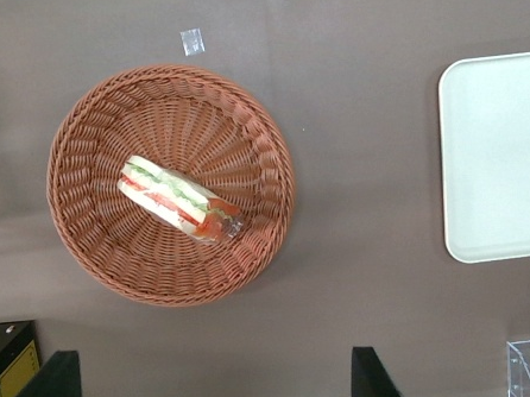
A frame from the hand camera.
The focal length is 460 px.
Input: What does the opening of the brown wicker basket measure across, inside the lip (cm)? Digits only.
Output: 27.5
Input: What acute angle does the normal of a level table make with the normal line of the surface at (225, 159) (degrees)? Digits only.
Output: 1
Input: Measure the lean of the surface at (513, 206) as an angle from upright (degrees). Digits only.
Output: 89
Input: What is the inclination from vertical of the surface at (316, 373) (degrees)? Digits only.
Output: 90
